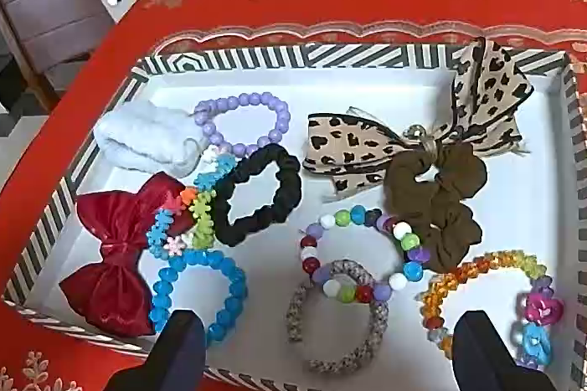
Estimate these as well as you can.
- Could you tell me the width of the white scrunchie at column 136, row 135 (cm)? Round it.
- ~5 cm
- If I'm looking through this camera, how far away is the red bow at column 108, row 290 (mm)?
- ~288 mm
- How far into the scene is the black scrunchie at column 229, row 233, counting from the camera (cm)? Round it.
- ~31 cm
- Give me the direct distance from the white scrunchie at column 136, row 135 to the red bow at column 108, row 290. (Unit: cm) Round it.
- ~11 cm
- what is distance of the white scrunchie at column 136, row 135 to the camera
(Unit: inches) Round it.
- ~13 in
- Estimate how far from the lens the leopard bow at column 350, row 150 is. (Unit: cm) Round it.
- ~29 cm
